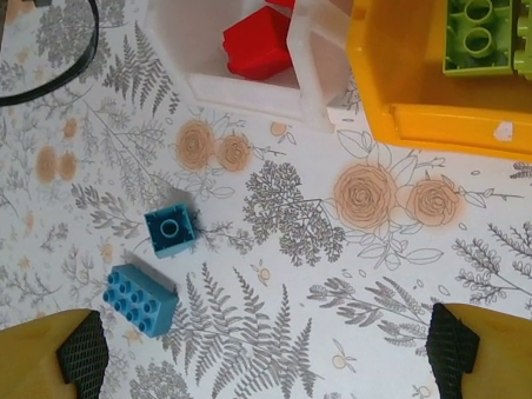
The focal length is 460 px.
Q1. If you stood behind the camera looking the way it points, which hand would be on the side of the blue studded plastic brick located at <135, 294>: left or right?
[A] left
[B] right
A1. A

Q2. Pushed sideways the long way to the frame's border, which border does the blue studded plastic brick located at <135, 294> hit, left or right?
[A] right
[B] left
A2. A

